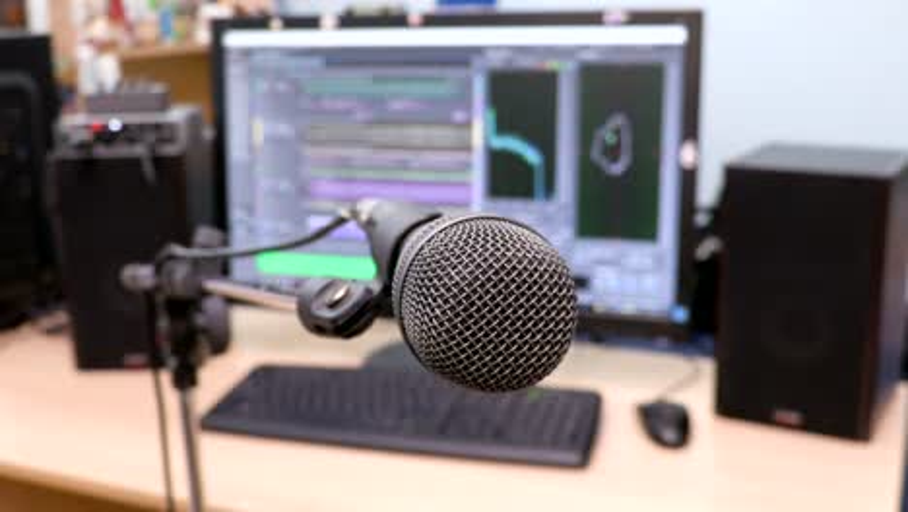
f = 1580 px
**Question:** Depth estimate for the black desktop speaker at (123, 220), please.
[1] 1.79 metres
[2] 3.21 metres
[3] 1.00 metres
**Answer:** 1

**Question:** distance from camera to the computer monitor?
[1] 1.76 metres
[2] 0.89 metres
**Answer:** 1

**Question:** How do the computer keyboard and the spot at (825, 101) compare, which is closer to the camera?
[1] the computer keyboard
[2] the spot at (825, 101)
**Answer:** 1

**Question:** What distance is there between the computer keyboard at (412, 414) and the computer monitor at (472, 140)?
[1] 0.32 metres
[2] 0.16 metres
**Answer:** 1

